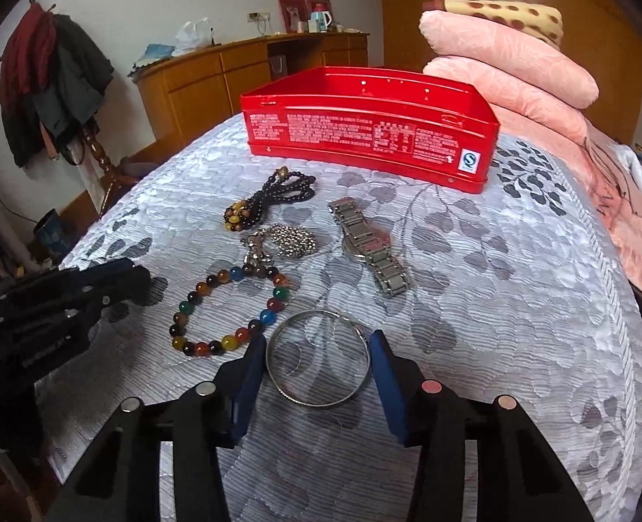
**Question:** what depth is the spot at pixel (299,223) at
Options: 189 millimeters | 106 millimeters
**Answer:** 189 millimeters

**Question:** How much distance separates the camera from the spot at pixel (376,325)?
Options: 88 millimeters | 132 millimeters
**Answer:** 132 millimeters

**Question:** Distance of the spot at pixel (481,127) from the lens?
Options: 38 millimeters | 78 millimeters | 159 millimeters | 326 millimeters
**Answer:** 159 millimeters

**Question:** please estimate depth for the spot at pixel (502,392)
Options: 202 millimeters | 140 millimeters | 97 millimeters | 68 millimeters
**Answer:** 97 millimeters

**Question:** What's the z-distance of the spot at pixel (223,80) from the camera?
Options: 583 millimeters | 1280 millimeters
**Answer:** 1280 millimeters

